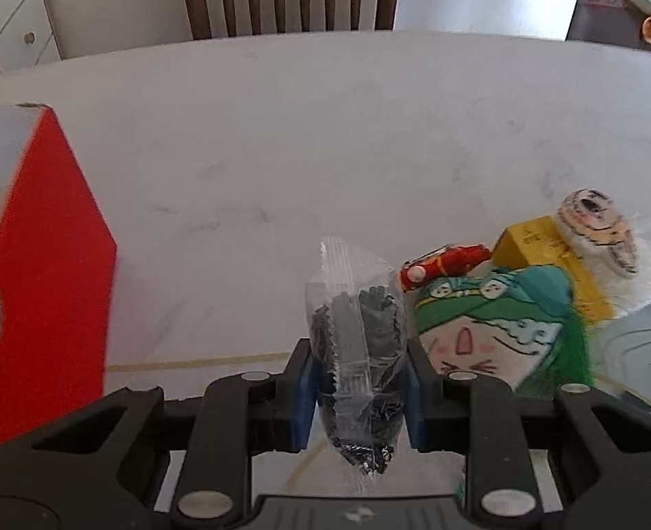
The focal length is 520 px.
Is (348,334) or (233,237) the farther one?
(233,237)

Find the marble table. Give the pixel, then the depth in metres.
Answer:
(364,127), 0.358 metres

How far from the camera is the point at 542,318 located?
0.204 m

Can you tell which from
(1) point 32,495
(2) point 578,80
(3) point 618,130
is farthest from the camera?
(2) point 578,80

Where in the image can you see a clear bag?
(598, 224)

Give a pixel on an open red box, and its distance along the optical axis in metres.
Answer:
(46, 279), 0.194 metres

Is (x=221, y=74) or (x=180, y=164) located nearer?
(x=180, y=164)

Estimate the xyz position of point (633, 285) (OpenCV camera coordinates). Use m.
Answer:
(0.171, 0.014, 0.253)

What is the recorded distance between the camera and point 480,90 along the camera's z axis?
388 millimetres

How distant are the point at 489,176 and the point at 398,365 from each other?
236 mm

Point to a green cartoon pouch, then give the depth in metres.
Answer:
(495, 327), 0.211 metres

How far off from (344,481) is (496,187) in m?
0.210

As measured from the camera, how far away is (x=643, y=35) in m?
1.968

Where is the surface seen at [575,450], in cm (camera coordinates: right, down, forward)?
(4.1, 3.1, 7.5)

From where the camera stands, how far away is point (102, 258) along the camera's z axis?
26.3cm

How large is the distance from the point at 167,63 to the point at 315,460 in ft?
1.137

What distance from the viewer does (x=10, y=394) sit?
0.154 m

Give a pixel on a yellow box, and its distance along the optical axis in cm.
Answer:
(543, 251), 25.5 cm

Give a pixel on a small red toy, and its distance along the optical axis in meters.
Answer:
(443, 264), 0.255 meters

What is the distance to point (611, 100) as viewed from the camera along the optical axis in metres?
0.391

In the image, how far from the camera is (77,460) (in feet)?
0.224

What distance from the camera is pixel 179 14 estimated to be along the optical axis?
102.6 cm

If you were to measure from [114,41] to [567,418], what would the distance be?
4.018ft
